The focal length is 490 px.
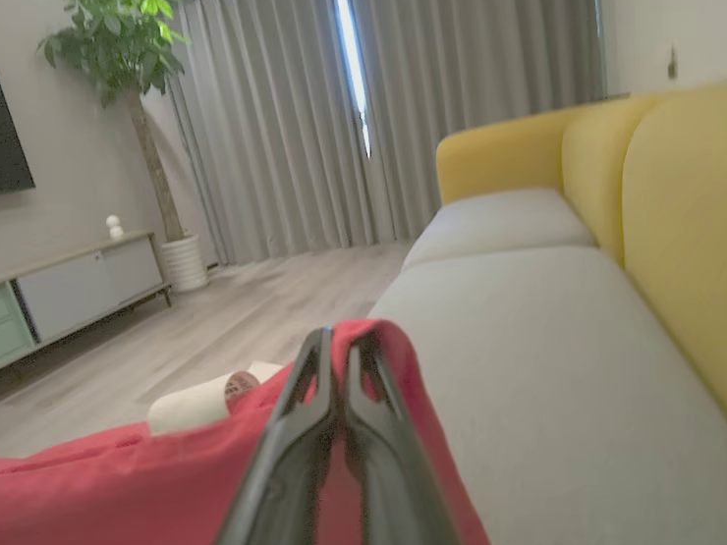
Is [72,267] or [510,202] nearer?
[510,202]

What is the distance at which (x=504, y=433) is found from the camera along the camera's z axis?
524 mm

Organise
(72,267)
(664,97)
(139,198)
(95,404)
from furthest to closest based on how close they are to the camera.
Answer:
1. (139,198)
2. (72,267)
3. (95,404)
4. (664,97)

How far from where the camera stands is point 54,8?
2828mm

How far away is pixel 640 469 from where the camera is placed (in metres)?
0.45

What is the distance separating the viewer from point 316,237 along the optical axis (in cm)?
372.5

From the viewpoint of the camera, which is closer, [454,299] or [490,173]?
[454,299]

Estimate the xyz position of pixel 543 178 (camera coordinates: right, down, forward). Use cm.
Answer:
(83.0, -43.3, 231.5)

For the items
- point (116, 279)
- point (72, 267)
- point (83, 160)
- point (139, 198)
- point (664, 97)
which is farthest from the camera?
point (139, 198)

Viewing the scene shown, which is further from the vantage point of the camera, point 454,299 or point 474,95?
point 474,95

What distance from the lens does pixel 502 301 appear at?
914mm

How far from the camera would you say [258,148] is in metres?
3.66

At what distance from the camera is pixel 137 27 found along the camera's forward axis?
2.82 metres

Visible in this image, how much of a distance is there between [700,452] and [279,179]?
11.395 ft

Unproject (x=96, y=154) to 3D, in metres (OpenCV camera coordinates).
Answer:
(-1.668, -0.740, 2.973)

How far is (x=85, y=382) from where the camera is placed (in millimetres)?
1949

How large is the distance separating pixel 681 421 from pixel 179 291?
3.15m

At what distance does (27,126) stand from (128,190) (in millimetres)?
712

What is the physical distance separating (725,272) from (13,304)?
2.42m

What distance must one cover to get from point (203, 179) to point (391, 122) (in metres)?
1.57

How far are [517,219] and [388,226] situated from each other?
1947 millimetres

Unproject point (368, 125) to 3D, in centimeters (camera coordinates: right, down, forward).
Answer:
(3.3, -100.3, 338.4)

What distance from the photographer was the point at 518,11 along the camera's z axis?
2.97m
